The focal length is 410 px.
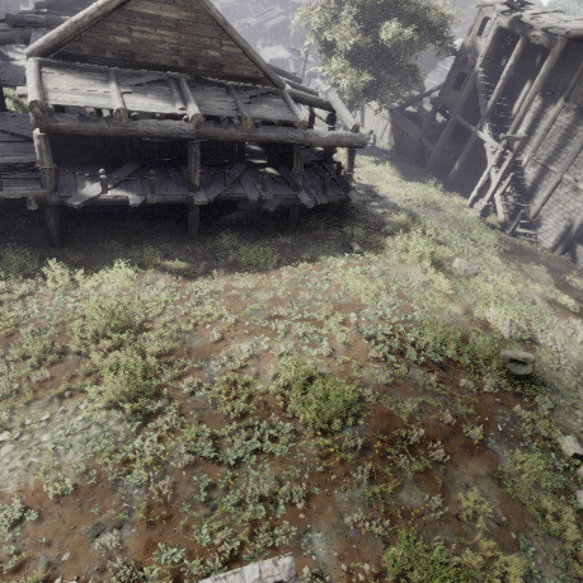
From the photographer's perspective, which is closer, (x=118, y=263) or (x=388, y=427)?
(x=388, y=427)

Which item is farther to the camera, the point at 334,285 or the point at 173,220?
the point at 173,220

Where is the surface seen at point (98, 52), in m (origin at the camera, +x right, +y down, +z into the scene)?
(-6.31, -7.76, 14.12)

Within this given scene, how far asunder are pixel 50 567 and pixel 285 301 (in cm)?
870

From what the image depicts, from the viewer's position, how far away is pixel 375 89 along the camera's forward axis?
24687 millimetres

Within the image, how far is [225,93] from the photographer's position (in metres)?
15.7

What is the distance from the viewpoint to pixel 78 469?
755cm

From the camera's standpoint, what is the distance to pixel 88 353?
1037cm

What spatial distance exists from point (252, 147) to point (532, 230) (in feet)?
54.2

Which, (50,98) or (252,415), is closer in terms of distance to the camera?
(252,415)

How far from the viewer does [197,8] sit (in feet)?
47.0

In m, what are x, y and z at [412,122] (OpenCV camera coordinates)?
(8.94, -12.33, 30.64)

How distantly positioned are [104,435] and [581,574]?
947cm

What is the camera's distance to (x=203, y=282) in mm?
13418

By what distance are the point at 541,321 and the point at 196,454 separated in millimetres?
13663

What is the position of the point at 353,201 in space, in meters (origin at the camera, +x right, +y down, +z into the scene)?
(2.68, -3.79, 17.61)

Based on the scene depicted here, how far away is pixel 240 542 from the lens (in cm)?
663

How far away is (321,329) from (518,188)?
18718mm

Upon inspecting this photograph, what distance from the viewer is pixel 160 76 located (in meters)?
14.5

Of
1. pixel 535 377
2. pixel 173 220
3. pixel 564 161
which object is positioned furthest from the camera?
pixel 564 161

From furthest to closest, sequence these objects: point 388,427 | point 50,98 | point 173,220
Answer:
point 173,220, point 50,98, point 388,427

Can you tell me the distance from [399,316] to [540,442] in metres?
4.86

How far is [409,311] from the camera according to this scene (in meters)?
12.7
